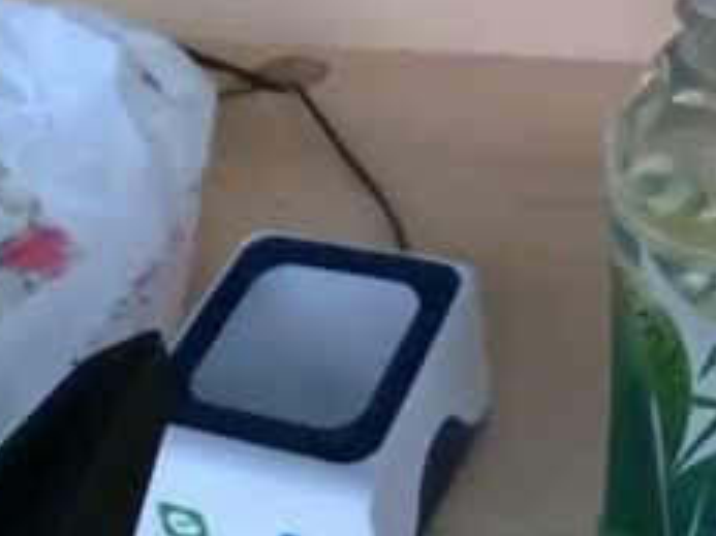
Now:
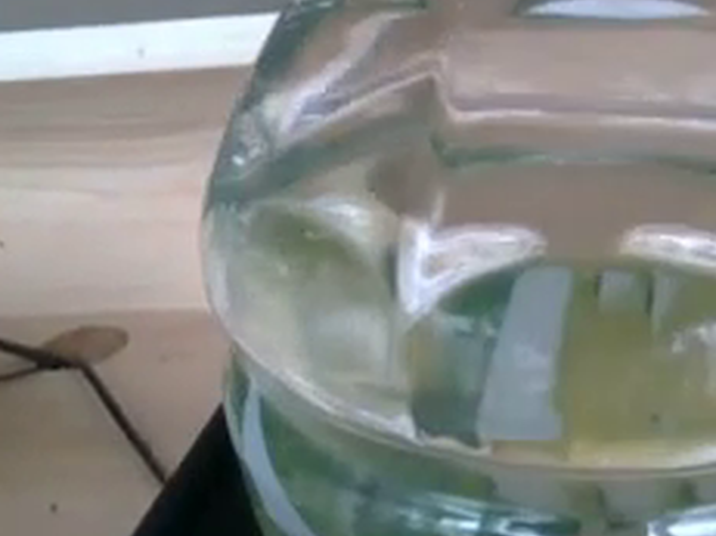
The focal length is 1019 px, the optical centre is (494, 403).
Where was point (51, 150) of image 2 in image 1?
out of view
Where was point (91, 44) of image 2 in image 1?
out of view
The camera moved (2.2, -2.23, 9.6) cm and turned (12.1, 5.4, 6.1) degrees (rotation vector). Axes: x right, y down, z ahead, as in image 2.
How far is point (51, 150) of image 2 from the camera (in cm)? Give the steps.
Match in image 1: out of view, so can't triangulate
Depth by eye ≈ 53.0 cm
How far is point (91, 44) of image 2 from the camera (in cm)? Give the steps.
Match in image 1: out of view, so can't triangulate
Depth by eye ≈ 39.2 cm
